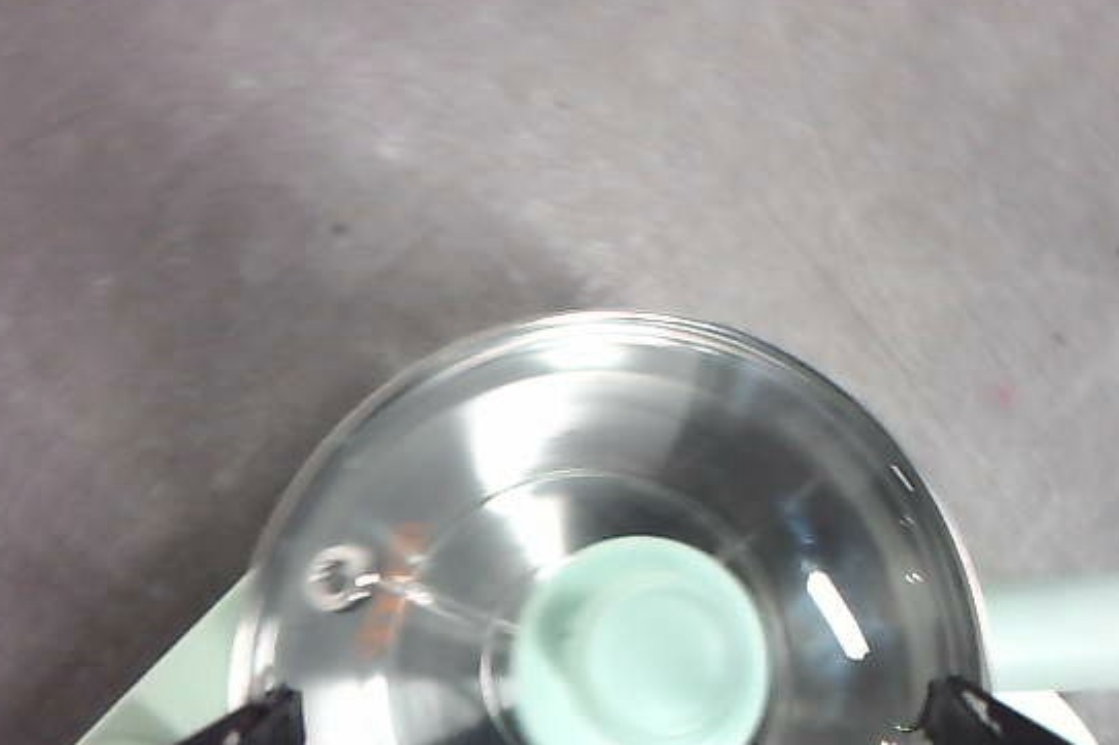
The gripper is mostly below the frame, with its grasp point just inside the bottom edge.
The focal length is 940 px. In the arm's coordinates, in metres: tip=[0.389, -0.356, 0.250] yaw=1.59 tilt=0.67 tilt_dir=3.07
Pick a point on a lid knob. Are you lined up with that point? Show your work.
Lid knob: at (638, 667)
Where the gripper would land if lowered vertically: (611, 725)
Gap right in the image ≈ 0.005 m
Gap up in the image ≈ 0.010 m
Image right, in the arm's axes = (cos(yaw), sin(yaw)) = (cos(1.59), sin(1.59)) = (-0.019, 1.000)
Image up, in the arm's axes = (-sin(yaw), cos(yaw)) = (-1.000, -0.019)
Move = gap right × image right + gap up × image up = 0.005 × (-0.019, 1.000) + 0.010 × (-1.000, -0.019) = (-0.010, 0.005) m
New position = tip + move = (0.389, -0.356) + (-0.010, 0.005) = (0.379, -0.351) m
Distance to move = √((-0.010)² + 0.005²) = 0.011 m
Lined up (within 0.02 m)? 0.011 < 0.02, so yes
